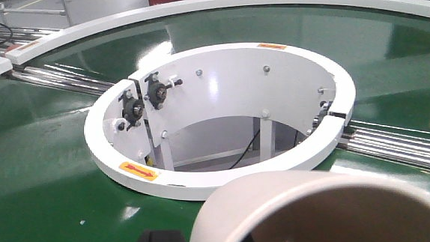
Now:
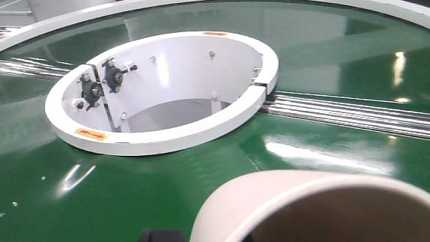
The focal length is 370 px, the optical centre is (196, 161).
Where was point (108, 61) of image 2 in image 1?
[152, 76]
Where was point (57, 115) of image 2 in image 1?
[99, 145]
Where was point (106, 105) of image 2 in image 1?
[146, 121]
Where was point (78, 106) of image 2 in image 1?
[118, 127]
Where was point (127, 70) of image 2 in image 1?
[171, 85]
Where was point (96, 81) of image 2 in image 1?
[138, 98]
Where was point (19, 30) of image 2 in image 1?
[54, 34]
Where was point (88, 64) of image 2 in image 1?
[130, 78]
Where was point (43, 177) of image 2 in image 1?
[81, 222]
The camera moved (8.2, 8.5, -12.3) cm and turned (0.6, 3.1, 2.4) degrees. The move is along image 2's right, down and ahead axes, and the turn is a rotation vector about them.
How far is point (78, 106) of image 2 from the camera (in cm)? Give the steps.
In image 1: (118, 127)
Lens distortion: small
With the camera's turn undone = (118, 127) rotated by (-0.6, -3.1, -2.4) degrees = (96, 134)
Shift in y = 134 - 106 = 28 px
Pixels from centre = 134 - 161 = -27 px
Depth = (focal length * move down - pixels from centre * move ahead) / shift = (370 * 8.5 - (-27) * (-12.3)) / 28 = (3145 - 332.1) / 28 = 2812.9 / 28 = 100.5 cm
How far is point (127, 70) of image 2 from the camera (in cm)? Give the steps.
In image 1: (171, 85)
Lens distortion: small
With the camera's turn undone = (171, 85) rotated by (-0.6, -3.1, -2.4) degrees = (148, 90)
Shift in x = 148 - 127 = 21 px
Pixels from centre = 148 - 196 = -48 px
Depth = (focal length * move right - pixels from centre * move ahead) / shift = (370 * 8.2 - (-48) * (-12.3)) / 21 = (3034 - 590.4) / 21 = 2443.6 / 21 = 116.4 cm
